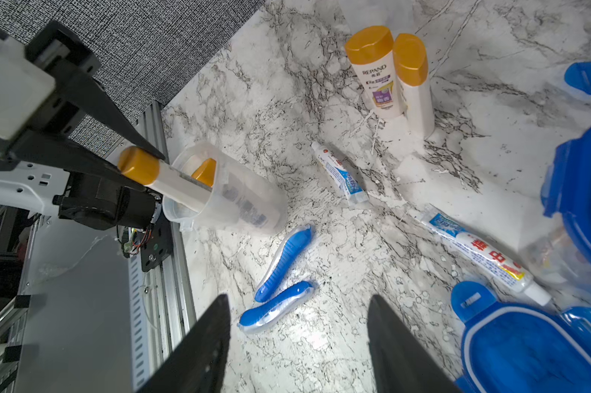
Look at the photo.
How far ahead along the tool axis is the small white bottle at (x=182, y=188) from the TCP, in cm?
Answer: approx. 13.3 centimeters
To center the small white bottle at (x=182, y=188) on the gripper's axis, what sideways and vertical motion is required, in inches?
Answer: left 4.2 inches; down 1.1 inches
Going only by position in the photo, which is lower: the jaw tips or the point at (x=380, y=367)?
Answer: the point at (x=380, y=367)
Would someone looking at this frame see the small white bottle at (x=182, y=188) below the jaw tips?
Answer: no
